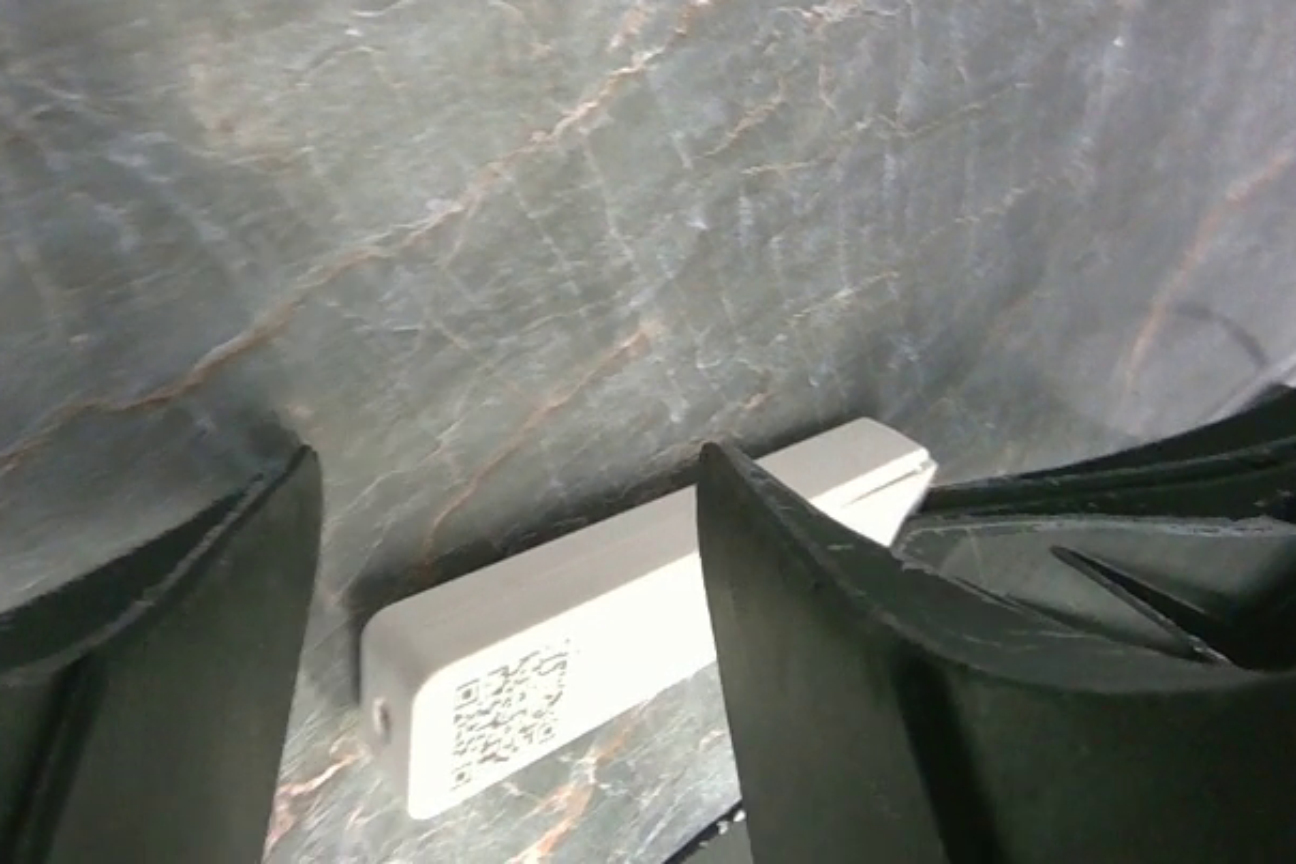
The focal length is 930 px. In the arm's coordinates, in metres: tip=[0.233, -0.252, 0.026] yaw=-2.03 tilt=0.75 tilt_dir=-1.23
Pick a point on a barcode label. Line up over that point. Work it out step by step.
Barcode label: pixel (505, 702)
Going straight down, the gripper lands at: (444, 424)
Error right in the picture: about -0.001 m
Error up in the picture: about -0.048 m
Picture right, in the arm's axes = (cos(yaw), sin(yaw)) = (cos(-2.03), sin(-2.03)) = (-0.443, -0.896)
Picture up, in the arm's axes = (-sin(yaw), cos(yaw)) = (0.896, -0.443)
Move = error right * picture right + error up * picture up = -0.001 * (-0.443, -0.896) + (-0.048) * (0.896, -0.443) = (-0.043, 0.022) m
Target = tip + move = (0.233, -0.252) + (-0.043, 0.022) = (0.190, -0.230) m
Distance to move = sqrt((-0.043)^2 + 0.022^2) = 0.048 m
Lined up before the move (within 0.02 m)? 0.048 >= 0.02, so no
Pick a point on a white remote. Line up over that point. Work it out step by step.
White remote: pixel (531, 649)
Going straight down, the gripper lands at: (444, 424)
Error right in the picture: about 0.005 m
Error up in the picture: about -0.039 m
Picture right, in the arm's axes = (cos(yaw), sin(yaw)) = (cos(-2.03), sin(-2.03)) = (-0.443, -0.896)
Picture up, in the arm's axes = (-sin(yaw), cos(yaw)) = (0.896, -0.443)
Move = error right * picture right + error up * picture up = 0.005 * (-0.443, -0.896) + (-0.039) * (0.896, -0.443) = (-0.037, 0.013) m
Target = tip + move = (0.233, -0.252) + (-0.037, 0.013) = (0.196, -0.239) m
Distance to move = sqrt((-0.037)^2 + 0.013^2) = 0.039 m
Lined up before the move (within 0.02 m)? 0.039 >= 0.02, so no
